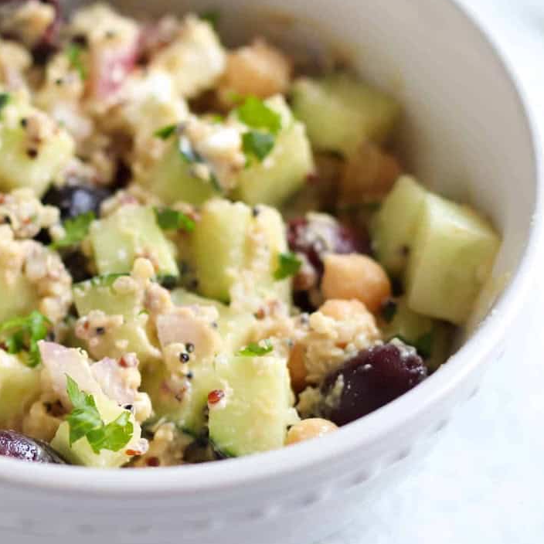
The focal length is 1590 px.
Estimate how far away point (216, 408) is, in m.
0.233
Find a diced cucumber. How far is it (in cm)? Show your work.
Position in the image: (448, 260)
Opposite edges: (439, 317), (457, 205)
Size in pixels = sqrt((457 - 439)^2 + (317 - 205)^2) = 113 px
Real size: about 1.9 cm
Depth = focal length * real size / size in pixels = 1590 * 1.9 / 113 = 26.7 cm
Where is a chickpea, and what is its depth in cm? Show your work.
Position in the image: (256, 71)
Opposite edges: (222, 79), (290, 62)
Size in pixels = sqrt((290 - 222)^2 + (79 - 62)^2) = 70 px
Real size: about 1.3 cm
Depth = focal length * real size / size in pixels = 1590 * 1.3 / 70 = 29.5 cm
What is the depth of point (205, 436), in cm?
23.7
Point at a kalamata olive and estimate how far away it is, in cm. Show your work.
Position in the image: (372, 380)
Opposite edges: (319, 411), (418, 354)
Size in pixels = sqrt((418 - 319)^2 + (411 - 354)^2) = 114 px
Real size: about 1.7 cm
Depth = focal length * real size / size in pixels = 1590 * 1.7 / 114 = 23.7 cm
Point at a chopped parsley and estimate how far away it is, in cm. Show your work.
Position in the image: (94, 422)
Opposite edges: (64, 375), (124, 447)
Size in pixels = sqrt((124 - 64)^2 + (447 - 375)^2) = 94 px
Real size: about 1.3 cm
Depth = focal length * real size / size in pixels = 1590 * 1.3 / 94 = 22.0 cm
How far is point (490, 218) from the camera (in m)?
0.266
